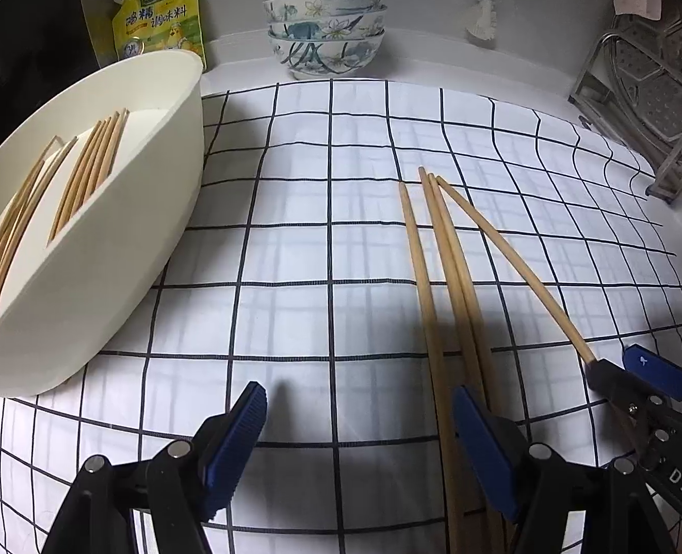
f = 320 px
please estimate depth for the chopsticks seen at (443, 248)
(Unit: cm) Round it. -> The camera is 17cm from the chopsticks seen at (443, 248).
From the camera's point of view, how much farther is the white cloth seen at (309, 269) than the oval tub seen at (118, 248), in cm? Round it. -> Close to 6cm.
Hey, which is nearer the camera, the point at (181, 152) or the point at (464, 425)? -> The point at (464, 425) is in front.
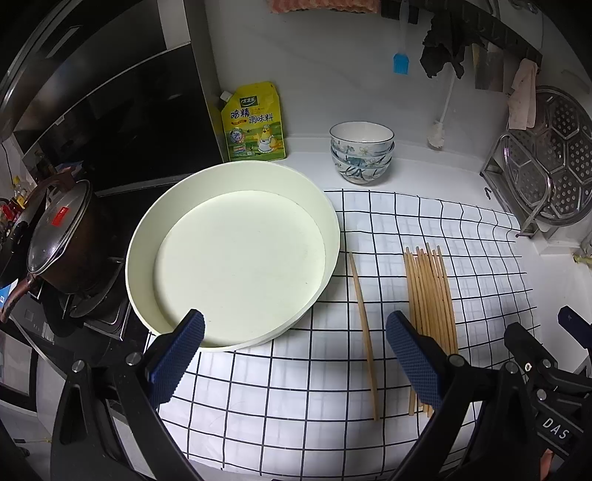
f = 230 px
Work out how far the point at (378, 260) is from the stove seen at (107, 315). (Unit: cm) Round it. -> About 46cm.
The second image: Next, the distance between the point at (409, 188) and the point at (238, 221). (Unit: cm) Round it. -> It comes to 34cm.
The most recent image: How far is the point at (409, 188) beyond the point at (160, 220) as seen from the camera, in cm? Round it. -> 9cm more distance.
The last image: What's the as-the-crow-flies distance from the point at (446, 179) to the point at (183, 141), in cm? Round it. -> I get 60cm.
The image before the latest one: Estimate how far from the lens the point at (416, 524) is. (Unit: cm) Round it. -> Estimated at 10cm.
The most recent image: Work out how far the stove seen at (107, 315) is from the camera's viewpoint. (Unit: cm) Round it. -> Approximately 28cm.
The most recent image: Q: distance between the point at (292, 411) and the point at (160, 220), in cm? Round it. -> approx 34cm
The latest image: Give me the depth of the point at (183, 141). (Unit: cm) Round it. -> Maybe 39cm.
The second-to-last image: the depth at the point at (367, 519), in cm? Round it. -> Somewhere near 10cm.
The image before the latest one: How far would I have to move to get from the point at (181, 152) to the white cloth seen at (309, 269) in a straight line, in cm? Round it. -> 9cm or so.
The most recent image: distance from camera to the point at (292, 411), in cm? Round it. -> Close to 22cm.
